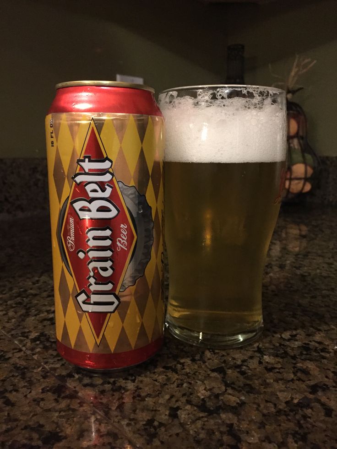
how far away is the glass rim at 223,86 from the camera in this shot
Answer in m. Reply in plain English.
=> Depth: 0.374 m.
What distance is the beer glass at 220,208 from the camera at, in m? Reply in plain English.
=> That's 0.378 m.
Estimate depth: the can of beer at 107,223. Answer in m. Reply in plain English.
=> 0.353 m.
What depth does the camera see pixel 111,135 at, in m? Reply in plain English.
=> It's roughly 0.348 m from the lens.
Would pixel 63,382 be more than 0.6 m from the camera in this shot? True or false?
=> False
